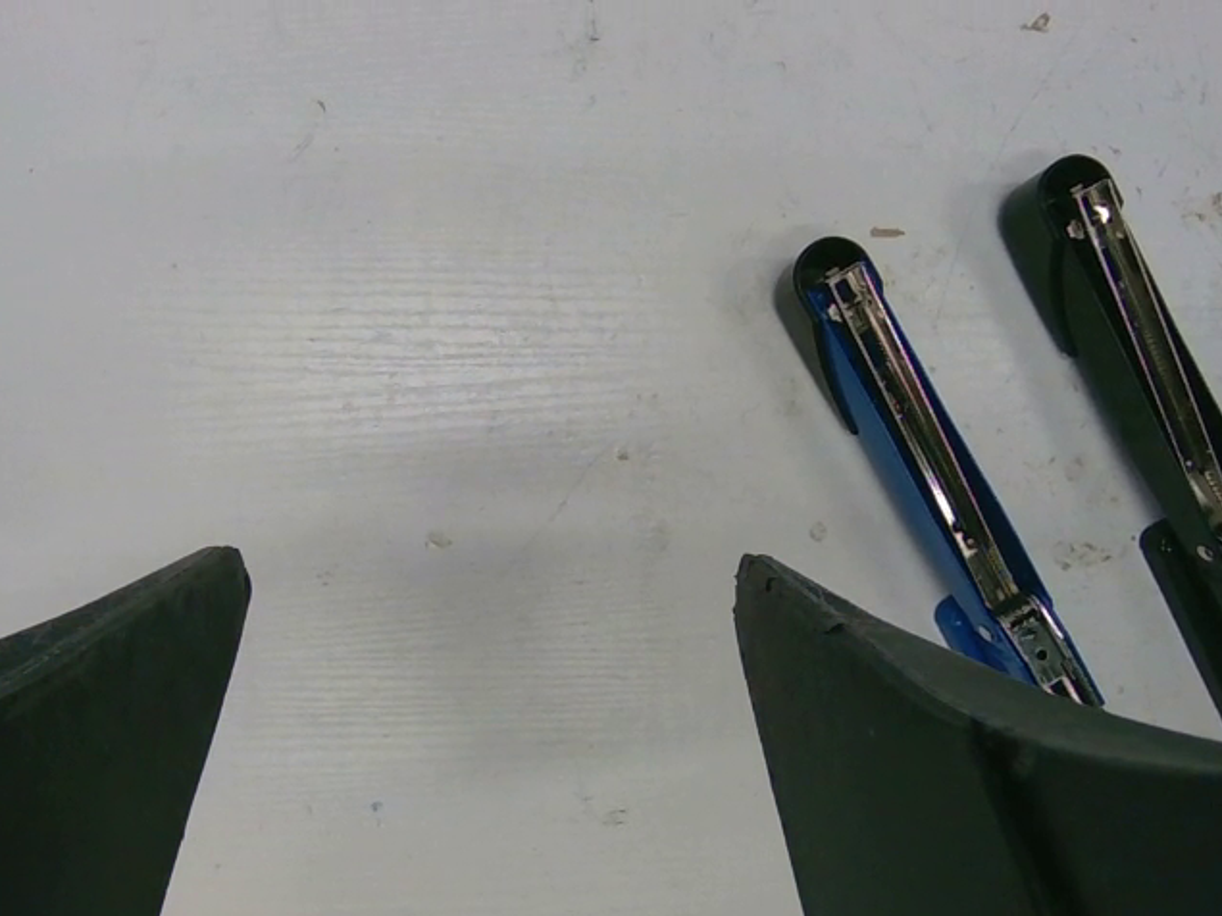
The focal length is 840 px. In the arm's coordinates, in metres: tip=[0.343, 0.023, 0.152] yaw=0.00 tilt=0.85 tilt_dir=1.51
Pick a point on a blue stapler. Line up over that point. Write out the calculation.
Blue stapler: pixel (993, 616)
Going straight down, the gripper lands at: (476, 505)
Error right in the picture ≈ 0.174 m
Error up in the picture ≈ -0.035 m
Picture right, in the arm's axes = (cos(yaw), sin(yaw)) = (cos(0.00), sin(0.00)) = (1.000, 0.000)
Picture up, in the arm's axes = (-sin(yaw), cos(yaw)) = (0.000, 1.000)
Move = error right × picture right + error up × picture up = 0.174 × (1.000, 0.000) + (-0.035) × (0.000, 1.000) = (0.174, -0.035) m
Goal = tip + move = (0.343, 0.023) + (0.174, -0.035) = (0.517, -0.012) m
Length of the move = √(0.174² + (-0.035)²) = 0.177 m
Lined up before moving (within 0.02 m)? 0.177 ≥ 0.02, so no
